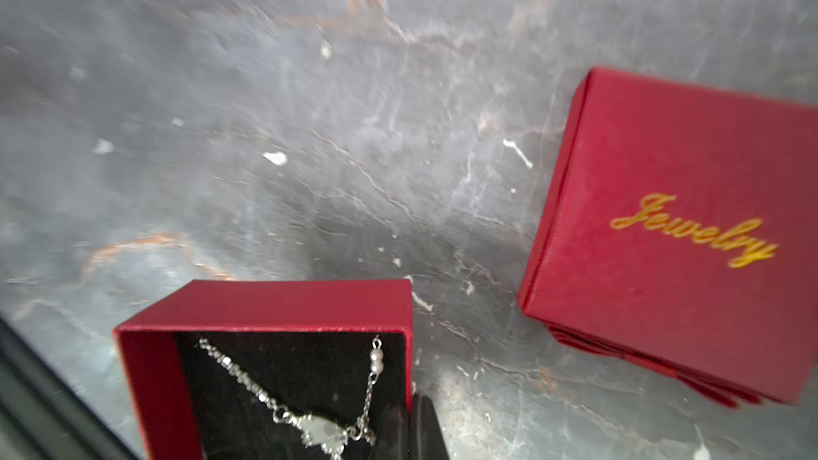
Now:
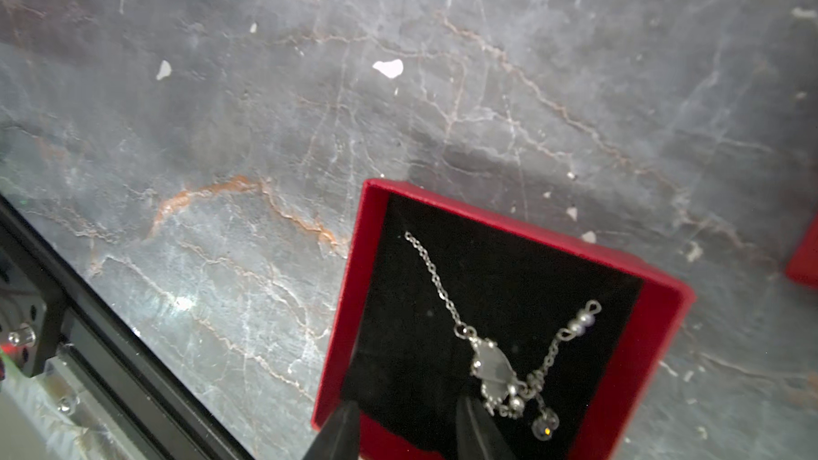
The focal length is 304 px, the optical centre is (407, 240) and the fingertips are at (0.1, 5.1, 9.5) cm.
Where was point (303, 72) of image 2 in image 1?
[214, 156]
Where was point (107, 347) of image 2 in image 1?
[27, 388]
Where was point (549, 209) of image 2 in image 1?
[383, 259]
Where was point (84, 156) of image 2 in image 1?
[25, 212]
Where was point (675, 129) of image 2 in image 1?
[451, 208]
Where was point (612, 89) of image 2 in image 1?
[414, 181]
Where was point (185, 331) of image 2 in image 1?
[106, 367]
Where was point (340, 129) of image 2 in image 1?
[240, 199]
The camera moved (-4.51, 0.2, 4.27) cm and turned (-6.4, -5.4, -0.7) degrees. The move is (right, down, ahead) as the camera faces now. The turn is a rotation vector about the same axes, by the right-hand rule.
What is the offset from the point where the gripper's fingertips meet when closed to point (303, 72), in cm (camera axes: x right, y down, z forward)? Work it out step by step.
Same point in image 1: (214, 156)
Lens distortion: small
With the camera's turn undone = (214, 156) rotated by (6.4, 5.4, 0.7) degrees = (247, 122)
Parallax in x = 247 - 303 = -56 px
Pixels from centre = 247 - 407 = -160 px
Depth = (focal length * move right - pixels from centre * move ahead) / parallax = (304 * (-4.51) - (-160) * 4.27) / (-56) = (-1371.04 - (-683.2)) / (-56) = -687.84 / (-56) = 12.3 cm
Right of the camera ≈ -4.2 cm
Down from the camera ≈ -6.4 cm
From the fingertips = (right, down, depth) - fingertips = (-4.2, -6.4, 12.3) - (0.1, 5.1, 9.5) = (-4.3, -11.5, 2.8) cm
Between the fingers? no
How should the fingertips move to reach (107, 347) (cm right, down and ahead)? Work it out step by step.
Same point in image 1: (27, 388)
Lens distortion: small, but non-square pixels can throw off triangulation
Depth by eye ≈ 18.9 cm
Right of the camera ≈ -18.7 cm
Down from the camera ≈ 6.2 cm
From the fingertips = (right, down, depth) - fingertips = (-18.7, 6.2, 18.9) - (0.1, 5.1, 9.5) = (-18.8, 1.1, 9.4) cm
Between the fingers? no
